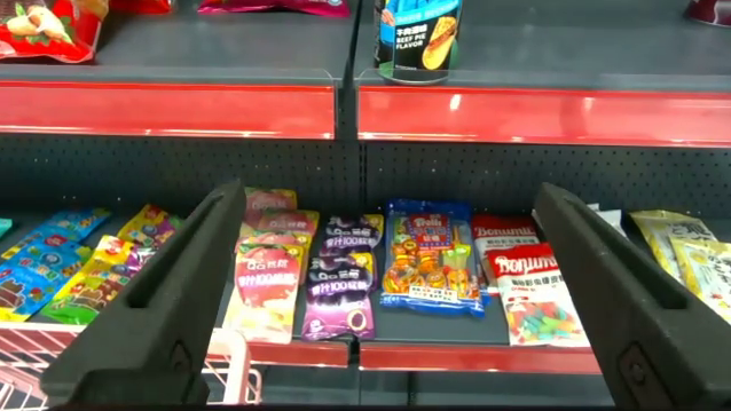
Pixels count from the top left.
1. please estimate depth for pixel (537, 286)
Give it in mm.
Its depth is about 593 mm.
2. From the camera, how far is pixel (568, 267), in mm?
Estimated at 106 mm.
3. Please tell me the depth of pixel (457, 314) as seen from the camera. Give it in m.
The camera is 0.58 m from pixel (457, 314).
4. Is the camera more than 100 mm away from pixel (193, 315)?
no
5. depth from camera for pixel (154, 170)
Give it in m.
About 0.71 m.
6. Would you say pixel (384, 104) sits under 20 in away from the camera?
yes
